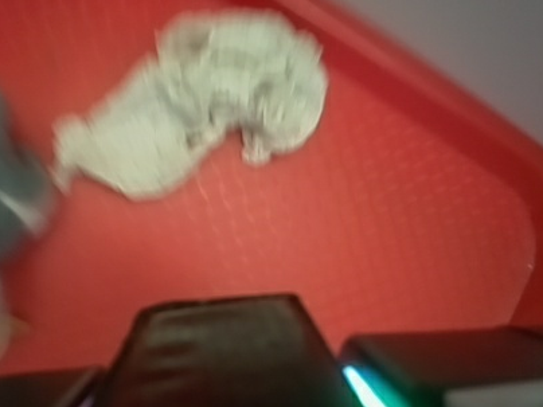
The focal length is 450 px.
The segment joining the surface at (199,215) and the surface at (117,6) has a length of 9.5 cm.
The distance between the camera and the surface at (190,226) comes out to 19.4 cm.
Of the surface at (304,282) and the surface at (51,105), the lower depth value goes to the surface at (51,105).
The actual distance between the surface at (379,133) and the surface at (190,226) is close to 9.9 cm.
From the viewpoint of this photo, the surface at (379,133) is 21.7 cm away.
